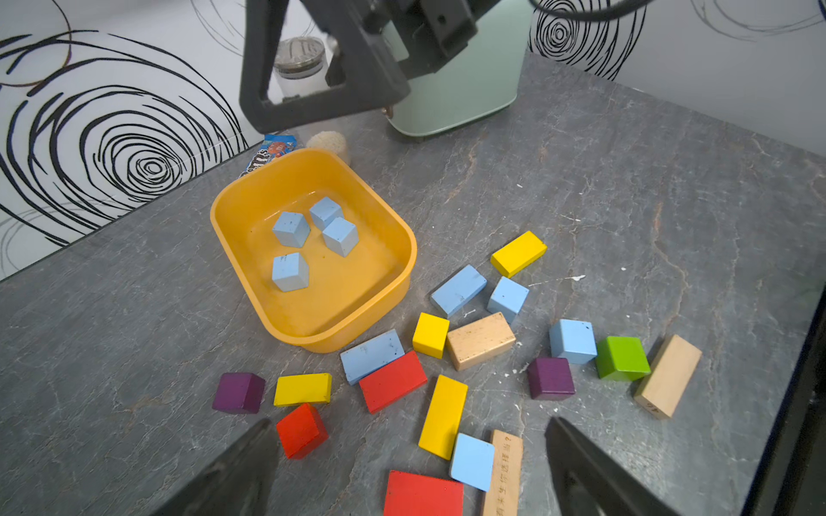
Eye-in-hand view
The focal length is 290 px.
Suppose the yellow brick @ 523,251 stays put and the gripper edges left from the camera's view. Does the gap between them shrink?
No.
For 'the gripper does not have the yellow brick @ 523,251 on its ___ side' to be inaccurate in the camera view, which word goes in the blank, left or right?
Right.
